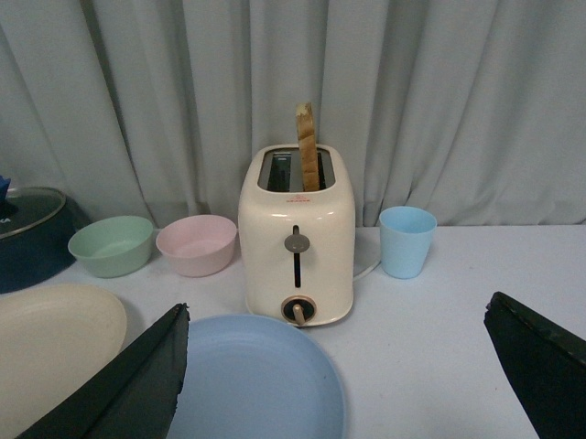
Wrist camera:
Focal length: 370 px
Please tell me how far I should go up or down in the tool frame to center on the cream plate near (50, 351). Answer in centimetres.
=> down: 25.8 cm
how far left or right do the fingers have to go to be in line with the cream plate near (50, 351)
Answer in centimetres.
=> left: 28.2 cm
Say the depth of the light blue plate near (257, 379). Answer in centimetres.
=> 37.2 cm
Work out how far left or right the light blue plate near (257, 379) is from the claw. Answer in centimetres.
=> left: 4.5 cm
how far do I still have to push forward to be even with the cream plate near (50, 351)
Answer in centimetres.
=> 20.3 cm
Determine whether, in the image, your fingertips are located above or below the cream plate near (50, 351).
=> above
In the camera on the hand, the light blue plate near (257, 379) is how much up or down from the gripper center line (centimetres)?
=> down: 25.5 cm
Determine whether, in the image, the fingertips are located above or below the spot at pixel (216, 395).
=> above
